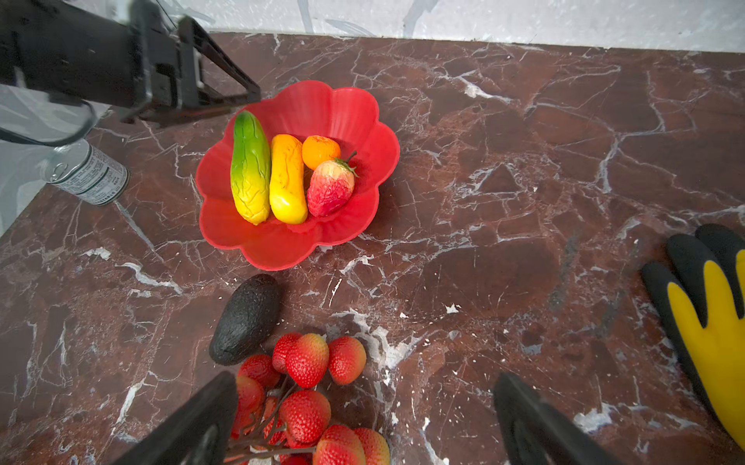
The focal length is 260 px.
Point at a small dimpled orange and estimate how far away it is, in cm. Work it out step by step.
Position in the image: (322, 149)
Endpoints: (302, 158), (335, 141)
Span in pixels = √((335 - 302)² + (158 - 141)²) = 37 px
True span ≈ 4.6 cm
Distance = focal length · true span / span in pixels = 260 · 4.6 / 37 = 32.3 cm
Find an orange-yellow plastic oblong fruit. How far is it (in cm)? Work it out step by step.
Position in the image: (288, 204)
Endpoints: (281, 134), (290, 223)
Span in pixels = √((290 - 281)² + (223 - 134)²) = 89 px
True span ≈ 11.6 cm
Distance = focal length · true span / span in pixels = 260 · 11.6 / 89 = 33.9 cm
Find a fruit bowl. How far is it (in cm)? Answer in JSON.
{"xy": [309, 110], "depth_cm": 37.7}
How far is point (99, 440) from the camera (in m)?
0.281
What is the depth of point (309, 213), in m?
0.340
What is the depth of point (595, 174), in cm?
29.9
